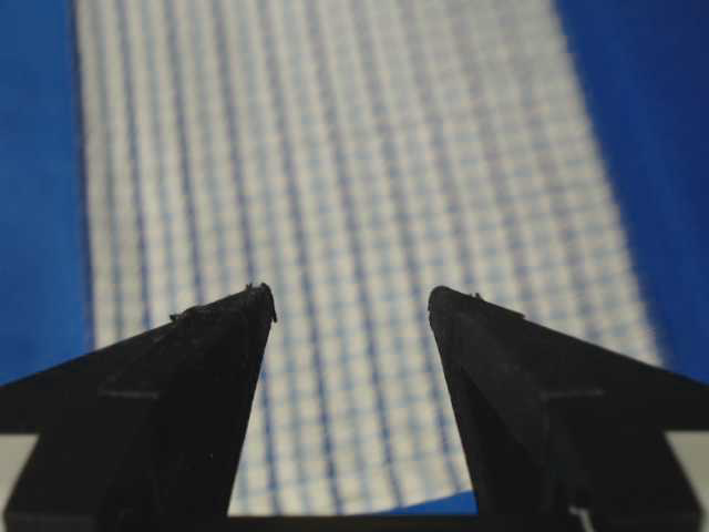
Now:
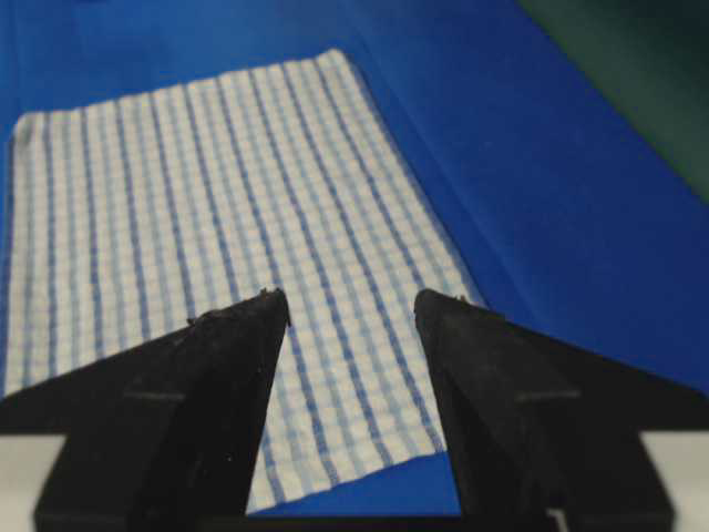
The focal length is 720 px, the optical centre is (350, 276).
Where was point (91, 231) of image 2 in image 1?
[177, 115]
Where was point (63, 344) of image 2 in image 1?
[156, 275]
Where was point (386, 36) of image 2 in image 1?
out of view
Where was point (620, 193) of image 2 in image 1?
out of view
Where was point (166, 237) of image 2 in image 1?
[269, 137]
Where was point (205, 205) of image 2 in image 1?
[315, 95]
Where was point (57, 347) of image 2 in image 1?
[149, 278]
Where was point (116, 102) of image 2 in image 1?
out of view
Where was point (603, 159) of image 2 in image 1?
out of view
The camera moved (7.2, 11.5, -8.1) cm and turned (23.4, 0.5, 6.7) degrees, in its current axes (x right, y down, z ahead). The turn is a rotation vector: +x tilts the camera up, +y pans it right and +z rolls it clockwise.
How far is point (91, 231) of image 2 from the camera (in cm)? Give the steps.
Same point in image 1: (177, 115)
Lens distortion: small
With the camera's turn undone = (177, 115) rotated by (-23.4, -0.5, -6.7) degrees = (170, 434)
Parallax in y = 434 - 231 = 203 px
Pixels from centre = 434 - 276 = 158 px
Depth = (focal length * move down - pixels from centre * move ahead) / parallax = (720 * 11.5 - 158 * (-8.1)) / 203 = (8280 - (-1279.8)) / 203 = 9559.8 / 203 = 47.1 cm
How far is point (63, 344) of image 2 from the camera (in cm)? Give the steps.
Same point in image 1: (156, 275)
Lens distortion: small
With the camera's turn undone = (156, 275) rotated by (-23.4, -0.5, -6.7) degrees = (150, 613)
Parallax in y = 613 - 344 = 269 px
Pixels from centre = 613 - 276 = 337 px
Depth = (focal length * move down - pixels from centre * move ahead) / parallax = (720 * 11.5 - 337 * (-8.1)) / 269 = (8280 - (-2729.7)) / 269 = 11009.7 / 269 = 40.9 cm
